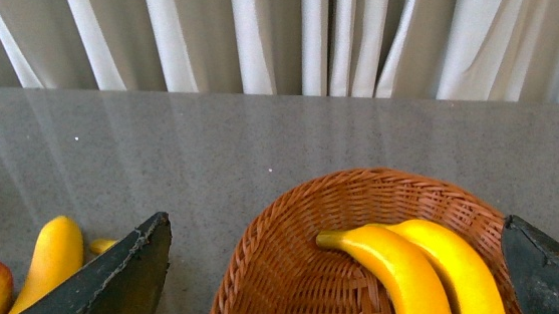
How much further along its pointing direction must the tool tip go to reach the level of the basket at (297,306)?
A. 14 cm B. 63 cm C. 30 cm
A.

Which side would I find the basket on relative to my fingers, left or right?
A. left B. right
A.

tell me up or down in the wrist image to point at the basket
A. up B. down
B.

